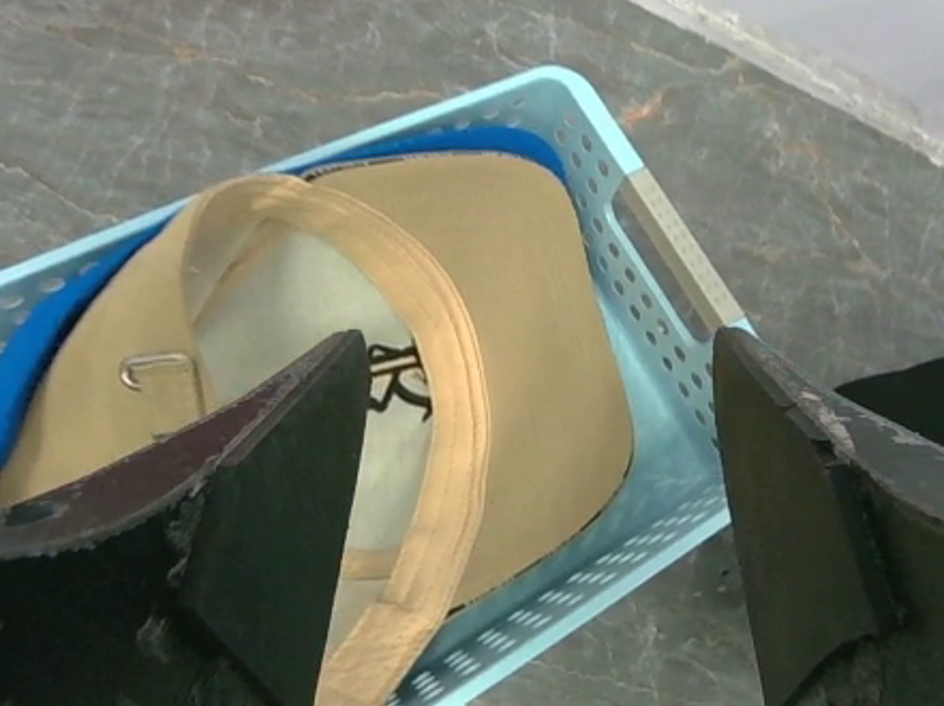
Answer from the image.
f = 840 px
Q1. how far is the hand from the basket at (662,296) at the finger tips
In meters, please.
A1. about 0.248 m

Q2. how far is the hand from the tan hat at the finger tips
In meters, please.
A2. about 0.207 m

